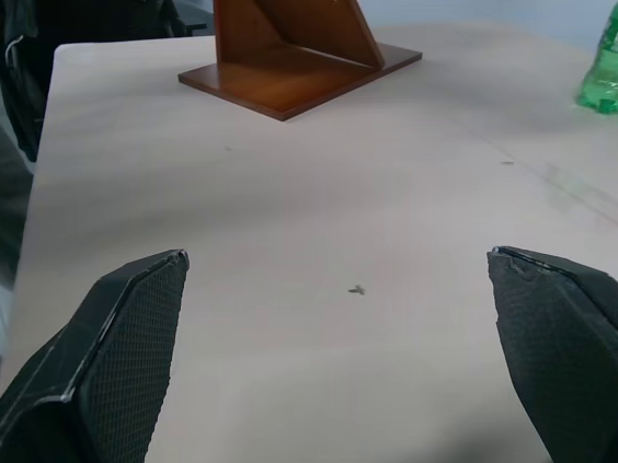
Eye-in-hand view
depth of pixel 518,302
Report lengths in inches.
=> 3.5 in
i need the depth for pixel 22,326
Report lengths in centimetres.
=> 21.9 cm
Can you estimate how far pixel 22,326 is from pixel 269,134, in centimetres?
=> 25.7 cm
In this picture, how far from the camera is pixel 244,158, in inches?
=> 14.2 in
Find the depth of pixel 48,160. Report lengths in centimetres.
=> 35.4 cm
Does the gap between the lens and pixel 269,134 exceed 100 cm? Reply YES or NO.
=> NO
